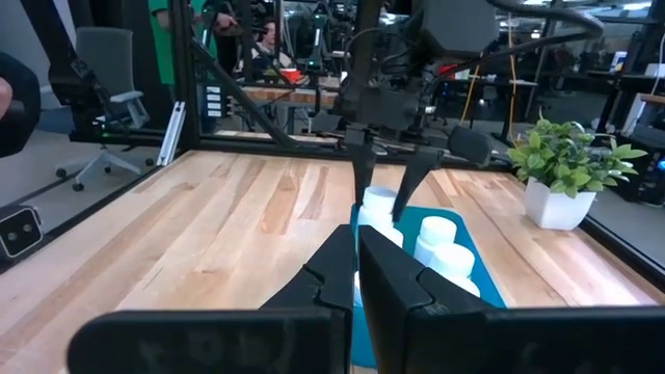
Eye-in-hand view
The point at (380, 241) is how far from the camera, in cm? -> The depth is 9.1 centimetres.
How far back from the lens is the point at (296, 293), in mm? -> Roughly 64 millimetres from the viewpoint.
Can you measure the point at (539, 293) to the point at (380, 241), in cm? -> It's about 37.3 centimetres.
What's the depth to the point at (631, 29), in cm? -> Its depth is about 358.6 centimetres.
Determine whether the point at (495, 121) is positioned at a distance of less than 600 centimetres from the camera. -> yes
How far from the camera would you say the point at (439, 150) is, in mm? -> About 335 millimetres from the camera.
